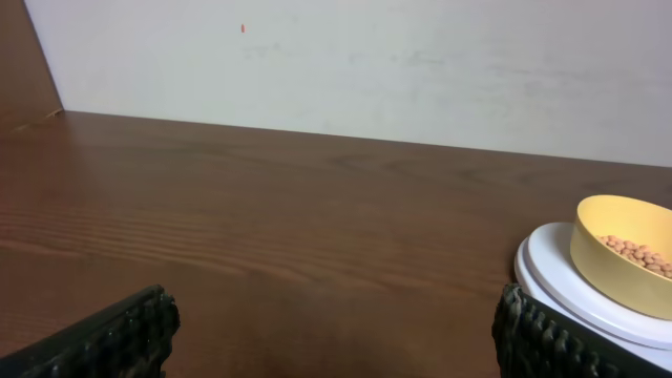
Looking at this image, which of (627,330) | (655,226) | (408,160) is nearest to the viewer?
(627,330)

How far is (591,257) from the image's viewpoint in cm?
27.0

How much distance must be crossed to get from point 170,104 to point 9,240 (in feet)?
1.12

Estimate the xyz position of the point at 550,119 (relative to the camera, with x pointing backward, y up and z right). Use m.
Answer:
(-0.587, 0.121, 0.367)

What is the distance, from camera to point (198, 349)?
0.801 ft

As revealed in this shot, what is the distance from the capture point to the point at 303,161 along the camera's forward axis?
19.39 inches

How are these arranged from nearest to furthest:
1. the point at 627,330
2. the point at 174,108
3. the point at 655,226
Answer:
the point at 627,330 < the point at 655,226 < the point at 174,108

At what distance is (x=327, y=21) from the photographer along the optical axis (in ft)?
1.70

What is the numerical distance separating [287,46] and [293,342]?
1.469ft

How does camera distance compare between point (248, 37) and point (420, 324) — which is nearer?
point (420, 324)

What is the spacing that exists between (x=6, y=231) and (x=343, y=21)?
0.48 meters

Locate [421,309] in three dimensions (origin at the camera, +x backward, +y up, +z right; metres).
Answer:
(-0.290, -0.102, 0.070)

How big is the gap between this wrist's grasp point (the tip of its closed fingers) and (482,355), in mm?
217

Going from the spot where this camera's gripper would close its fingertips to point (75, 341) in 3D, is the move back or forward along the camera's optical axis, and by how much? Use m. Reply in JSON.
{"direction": "back", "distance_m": 0.032}

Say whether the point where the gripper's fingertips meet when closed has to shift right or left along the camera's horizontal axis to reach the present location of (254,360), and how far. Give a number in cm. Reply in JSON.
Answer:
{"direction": "left", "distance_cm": 5.9}

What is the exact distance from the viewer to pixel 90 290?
0.912 ft

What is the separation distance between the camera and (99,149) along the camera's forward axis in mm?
478

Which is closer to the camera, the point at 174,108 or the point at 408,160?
the point at 408,160

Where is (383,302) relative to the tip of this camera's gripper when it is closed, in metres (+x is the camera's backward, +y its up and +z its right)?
(-0.197, -0.064, 0.039)

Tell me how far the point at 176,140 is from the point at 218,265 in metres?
0.29

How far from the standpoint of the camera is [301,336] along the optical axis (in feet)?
0.85

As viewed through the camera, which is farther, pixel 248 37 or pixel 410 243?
pixel 248 37

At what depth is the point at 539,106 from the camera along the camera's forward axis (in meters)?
0.57

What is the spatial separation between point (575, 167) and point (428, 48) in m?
0.30

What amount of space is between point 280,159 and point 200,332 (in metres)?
0.28

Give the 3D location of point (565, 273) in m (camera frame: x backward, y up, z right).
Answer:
(-0.287, -0.072, 0.192)

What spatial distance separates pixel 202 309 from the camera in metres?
0.27
